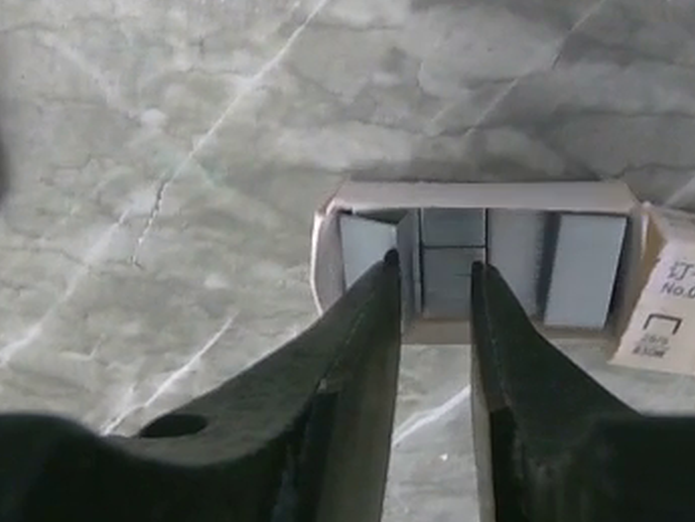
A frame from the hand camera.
So how far away from us is the spot at pixel (186, 1) in this picture?
Answer:
approximately 13.7cm
Check whether the distance from the camera to the spot at pixel (272, 430) exceeds 10cm. True or false?
Answer:
false
What's the as-the-crow-flies distance from the spot at pixel (133, 43) to the spot at pixel (186, 1)?
Answer:
approximately 1.3cm
Need depth of the spot at pixel (317, 99) from the camera.
Answer:
approximately 14.5cm
